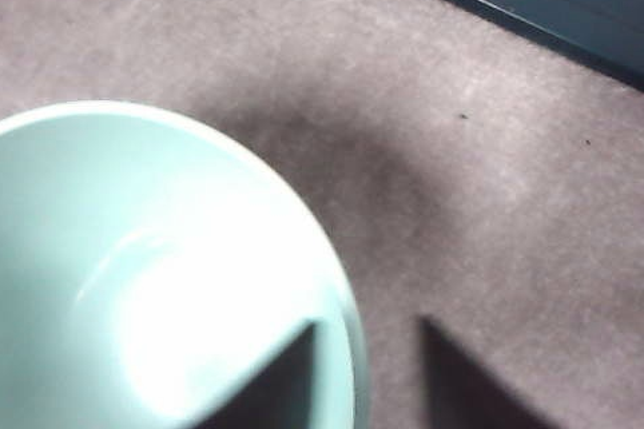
To center on the teal bowl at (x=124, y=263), the arm must translate left.
The forward offset of the teal bowl from the gripper's fingertips along the tool axis is forty-five millimetres.
